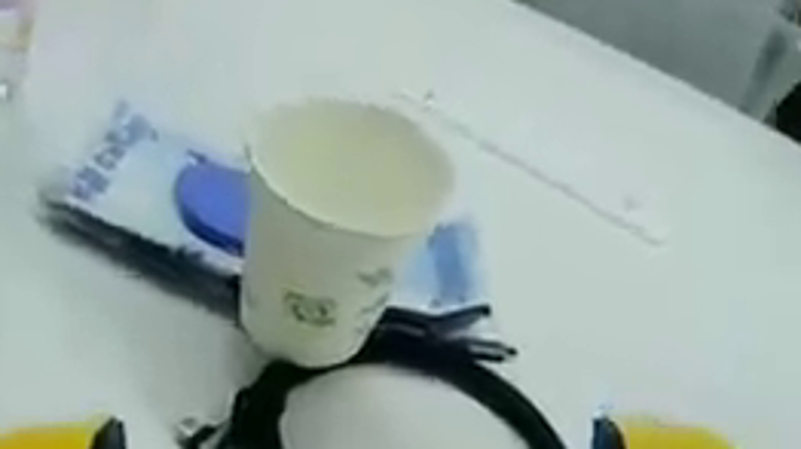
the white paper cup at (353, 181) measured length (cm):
10
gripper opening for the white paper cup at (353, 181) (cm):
5
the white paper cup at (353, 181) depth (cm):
23
